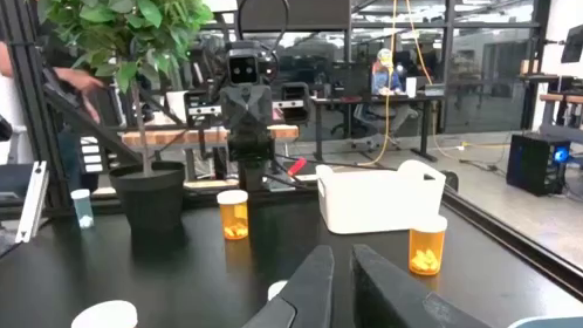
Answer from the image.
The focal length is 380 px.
In the pointing direction, the distance still to close between the jaws and the white cap @ (x=107, y=320) is 14.5 cm.
The side of the gripper that the white cap @ (x=107, y=320) is on is the left.
